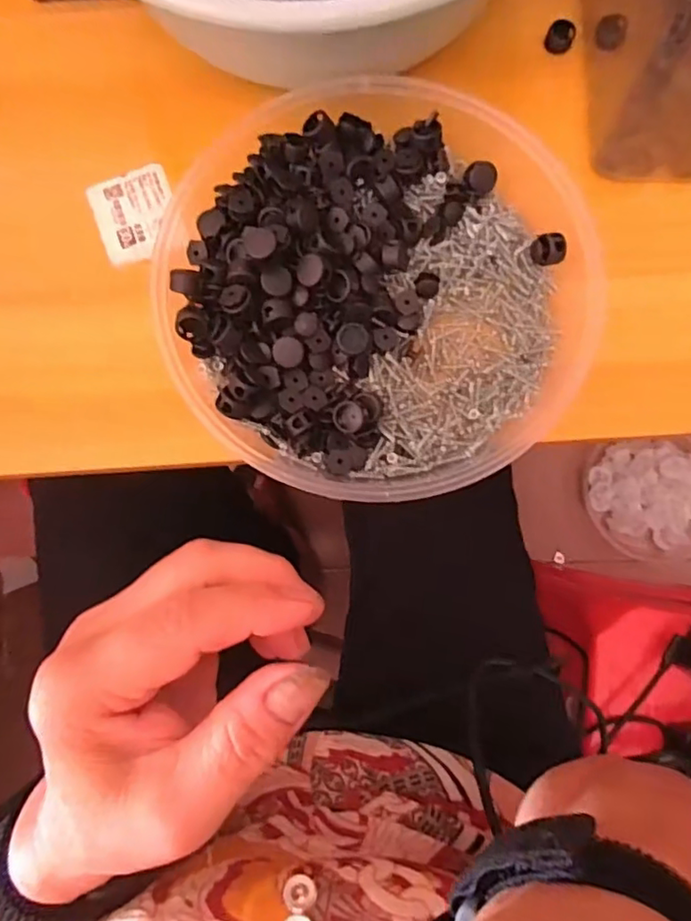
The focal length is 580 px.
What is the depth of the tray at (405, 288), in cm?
32.1
